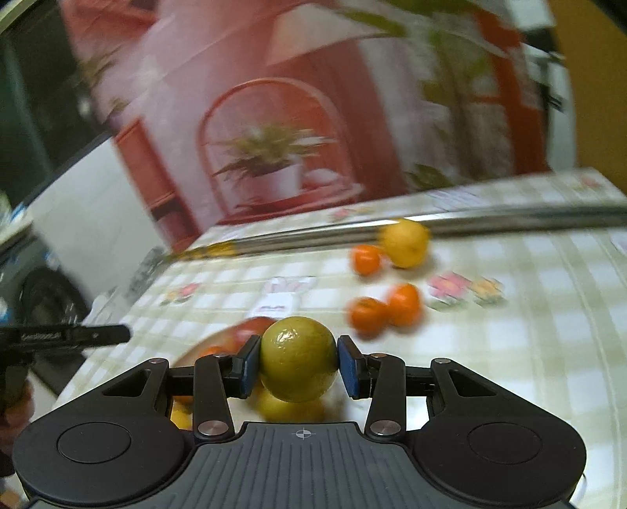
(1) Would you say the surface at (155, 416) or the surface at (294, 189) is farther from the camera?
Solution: the surface at (294, 189)
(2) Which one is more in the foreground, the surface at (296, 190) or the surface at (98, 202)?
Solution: the surface at (296, 190)
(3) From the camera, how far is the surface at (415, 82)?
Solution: 559 millimetres
